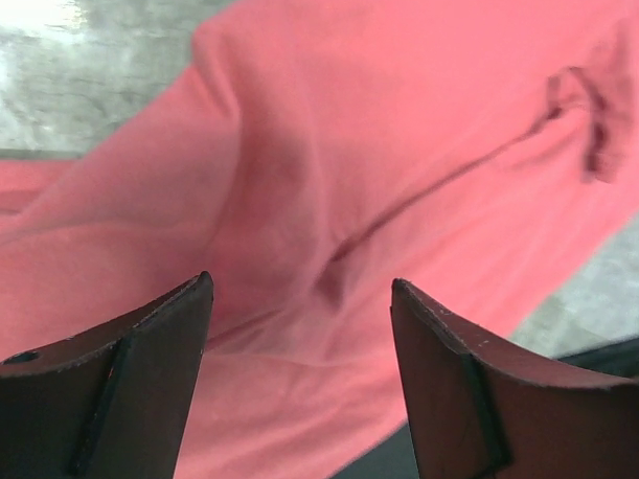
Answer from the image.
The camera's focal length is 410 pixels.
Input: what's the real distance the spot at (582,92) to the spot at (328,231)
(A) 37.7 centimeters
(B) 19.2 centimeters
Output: (B)
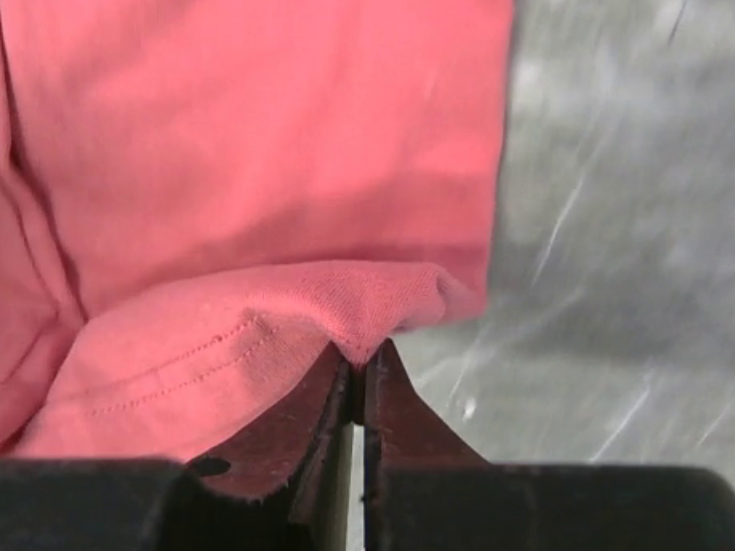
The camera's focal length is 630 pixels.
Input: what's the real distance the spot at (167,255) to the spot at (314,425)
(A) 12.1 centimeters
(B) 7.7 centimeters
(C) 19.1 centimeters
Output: (A)
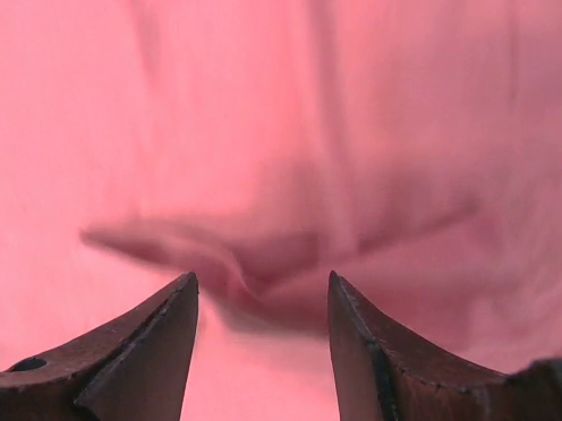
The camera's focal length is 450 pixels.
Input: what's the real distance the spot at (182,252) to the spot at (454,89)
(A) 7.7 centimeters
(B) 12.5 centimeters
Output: (B)
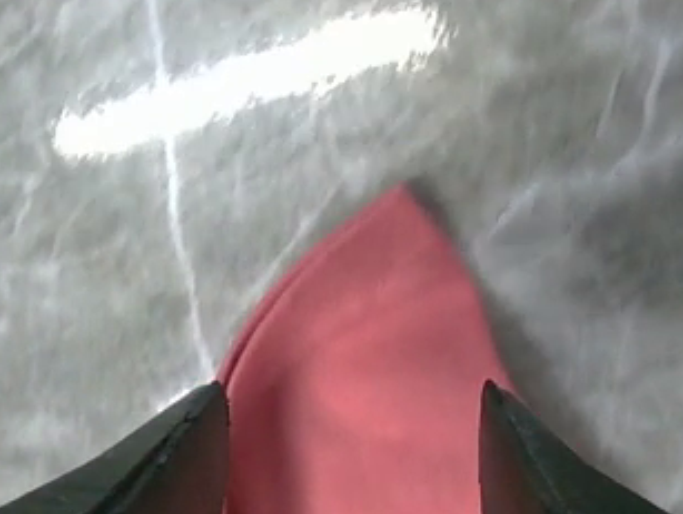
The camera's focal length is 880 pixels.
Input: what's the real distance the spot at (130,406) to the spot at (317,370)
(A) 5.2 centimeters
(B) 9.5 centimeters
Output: (A)
